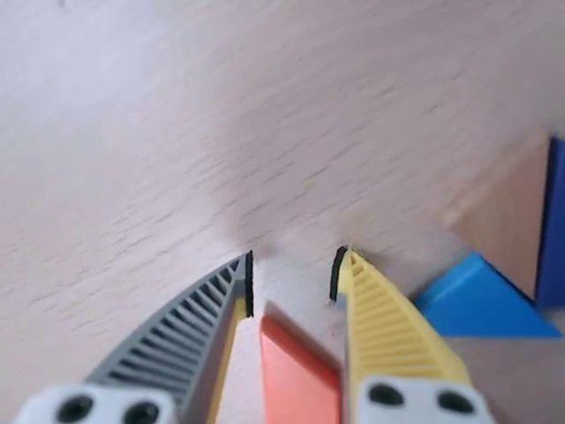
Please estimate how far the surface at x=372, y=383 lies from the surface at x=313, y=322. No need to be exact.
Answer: 74 mm
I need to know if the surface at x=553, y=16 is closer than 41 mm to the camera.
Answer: nope
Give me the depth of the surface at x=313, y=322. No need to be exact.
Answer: 146 mm
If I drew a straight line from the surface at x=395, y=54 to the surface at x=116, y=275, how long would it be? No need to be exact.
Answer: 118 mm
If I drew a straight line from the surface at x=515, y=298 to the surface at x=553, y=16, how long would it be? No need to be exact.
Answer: 78 mm
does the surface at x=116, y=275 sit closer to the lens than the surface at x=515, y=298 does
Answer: nope
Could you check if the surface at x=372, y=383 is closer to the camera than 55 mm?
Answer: nope
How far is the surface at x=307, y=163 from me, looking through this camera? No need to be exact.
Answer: 124 mm
